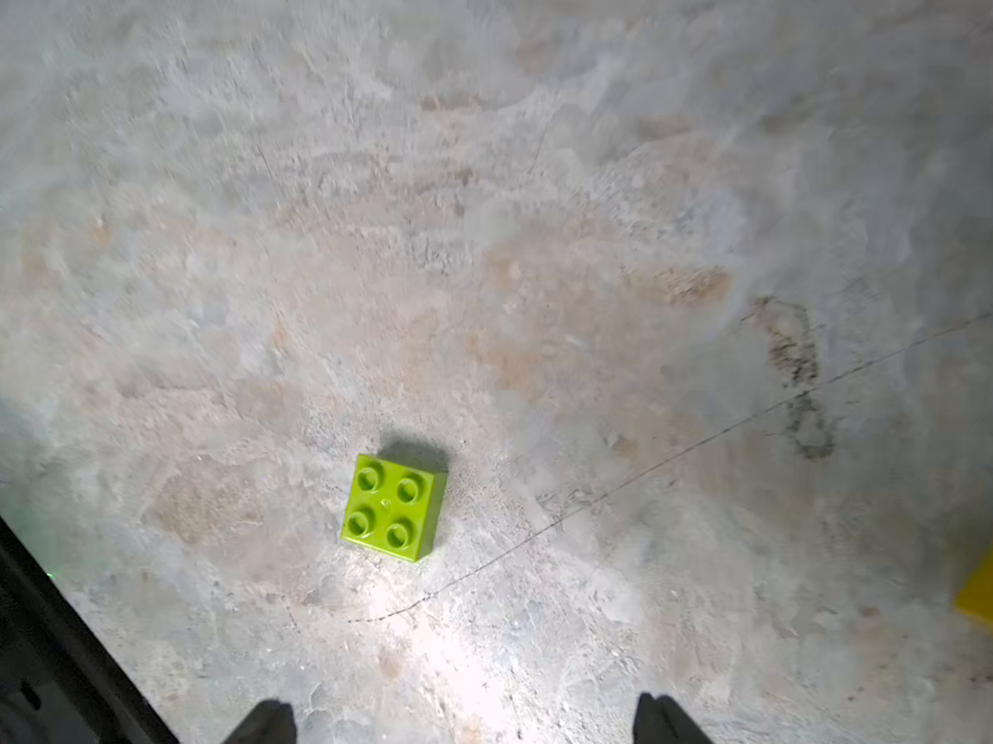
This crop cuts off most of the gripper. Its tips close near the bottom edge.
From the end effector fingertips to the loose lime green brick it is 108 mm.
